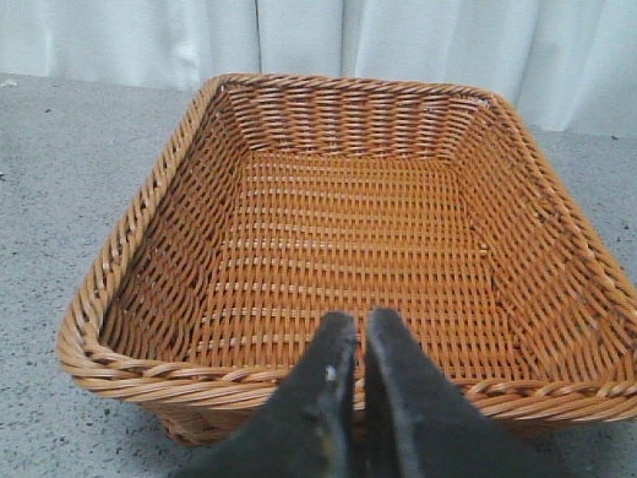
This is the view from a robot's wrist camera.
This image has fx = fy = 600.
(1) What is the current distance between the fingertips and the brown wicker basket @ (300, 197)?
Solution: 0.320 m.
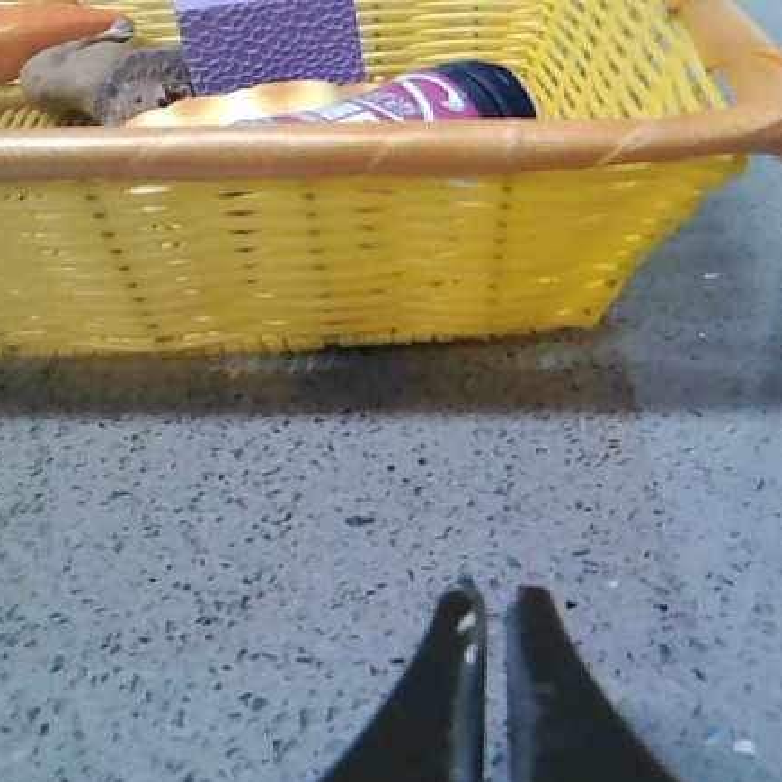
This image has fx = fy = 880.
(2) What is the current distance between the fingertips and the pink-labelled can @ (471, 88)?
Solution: 0.165 m.
